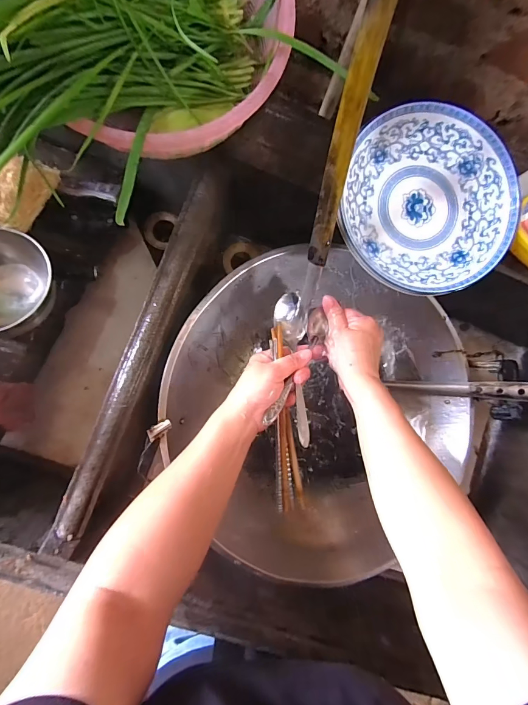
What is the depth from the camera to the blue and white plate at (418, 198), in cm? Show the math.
Opposite edges: (429, 100), (429, 295)
Actual size across the view: about 21.2 cm
Size in pixels = 295 - 100 = 195 px
Focal length: about 350 px
Distance = focal length * actual size / size in pixels = 350 * 21.2 / 195 = 38.1 cm
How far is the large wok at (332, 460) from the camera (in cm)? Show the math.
Opposite edges: (305, 245), (305, 584)
Actual size across the view: about 45.3 cm
Size in pixels = 584 - 245 = 339 px
Distance = focal length * actual size / size in pixels = 350 * 45.3 / 339 = 46.8 cm
